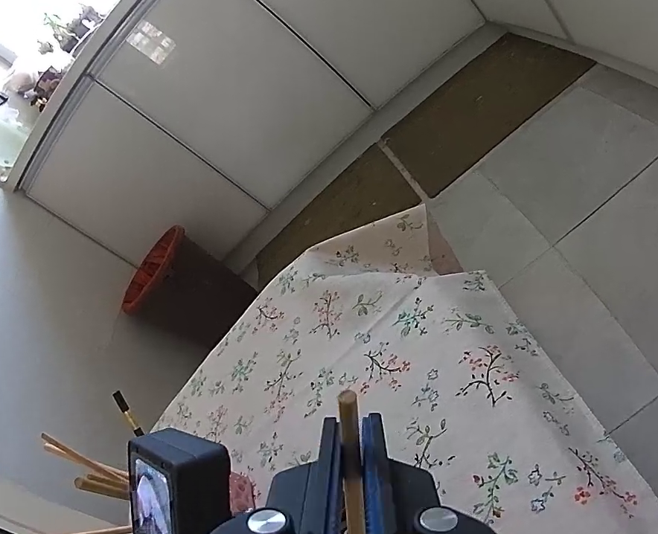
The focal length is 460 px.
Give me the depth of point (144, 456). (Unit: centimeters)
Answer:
about 21.2 centimeters
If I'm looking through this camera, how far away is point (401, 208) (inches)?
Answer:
about 38.8 inches
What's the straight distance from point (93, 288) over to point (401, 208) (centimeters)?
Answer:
about 80.6 centimeters
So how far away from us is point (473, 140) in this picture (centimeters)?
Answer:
about 93.6 centimeters
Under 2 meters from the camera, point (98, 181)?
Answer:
yes
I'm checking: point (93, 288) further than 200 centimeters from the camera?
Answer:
no
